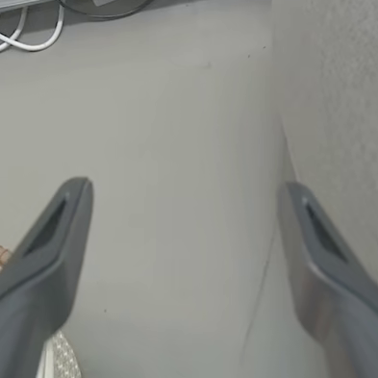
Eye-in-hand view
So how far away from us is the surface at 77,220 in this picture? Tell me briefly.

Roughly 0.093 meters from the viewpoint.

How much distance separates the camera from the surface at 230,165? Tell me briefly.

0.503 meters, roughly.

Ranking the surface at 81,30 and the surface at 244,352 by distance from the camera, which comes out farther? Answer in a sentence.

The surface at 81,30 is further.

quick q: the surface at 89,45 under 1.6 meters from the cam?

Yes.

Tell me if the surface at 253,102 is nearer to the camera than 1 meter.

Yes.

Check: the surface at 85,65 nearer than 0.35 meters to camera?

No.

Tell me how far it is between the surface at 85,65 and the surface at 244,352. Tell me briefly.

Somewhere around 0.422 meters.

